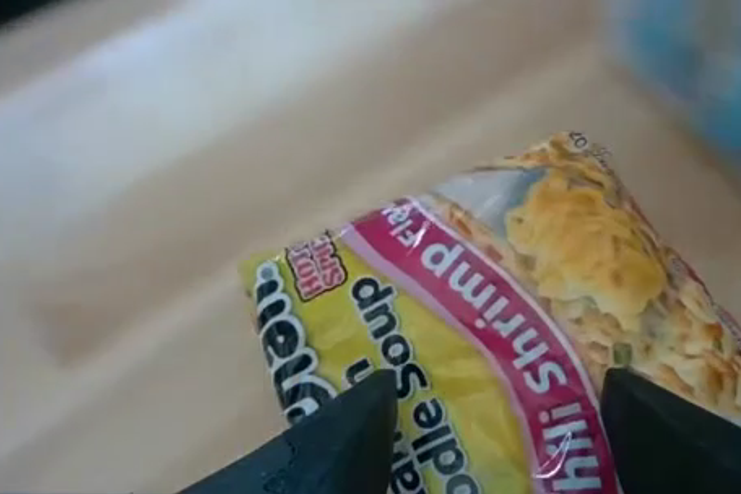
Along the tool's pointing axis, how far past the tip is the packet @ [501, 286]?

The packet @ [501, 286]: 23 mm.

